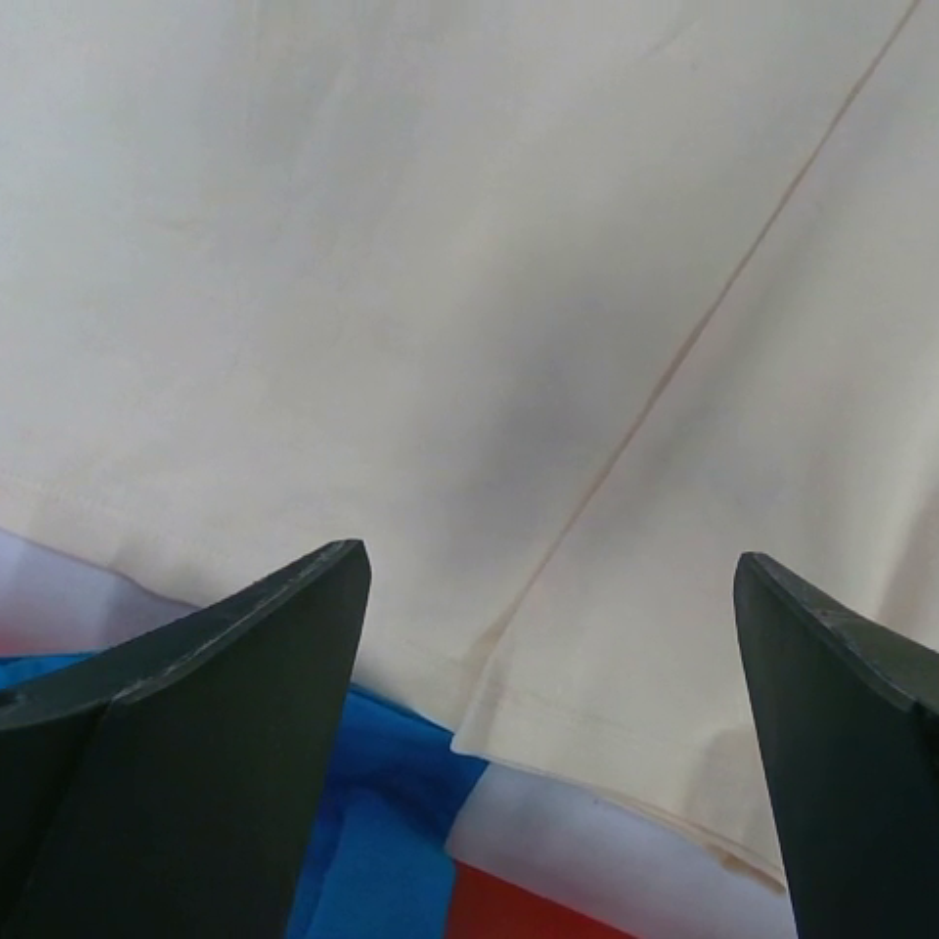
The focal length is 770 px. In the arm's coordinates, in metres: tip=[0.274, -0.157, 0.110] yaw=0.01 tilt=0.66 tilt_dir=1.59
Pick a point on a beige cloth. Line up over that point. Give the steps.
Beige cloth: pixel (313, 272)
Spot straight below the gripper: (564, 463)
Offset right in the image ~ -0.075 m
Offset up in the image ~ 0.058 m
Image right, in the arm's axes = (cos(yaw), sin(yaw)) = (cos(0.01), sin(0.01)) = (1.000, 0.010)
Image up, in the arm's axes = (-sin(yaw), cos(yaw)) = (-0.010, 1.000)
Move = offset right * image right + offset up * image up = -0.075 * (1.000, 0.010) + 0.058 * (-0.010, 1.000) = (-0.076, 0.057) m
New position = tip + move = (0.274, -0.157) + (-0.076, 0.057) = (0.198, -0.100) m
Distance to move = sqrt((-0.076)**2 + 0.057**2) = 0.095 m
Lined up before the move (within 0.02 m)? 0.095 >= 0.02, so no
